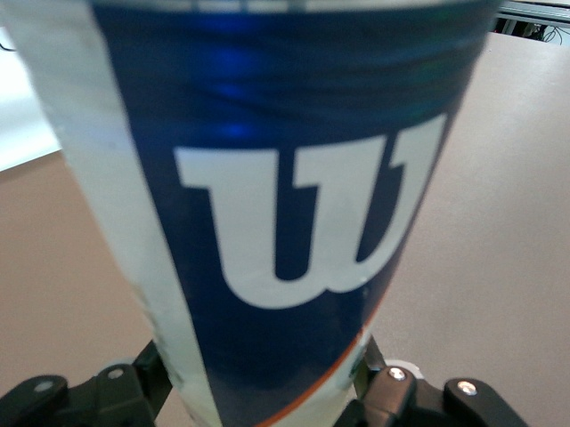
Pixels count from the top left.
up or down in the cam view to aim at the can Should be up.
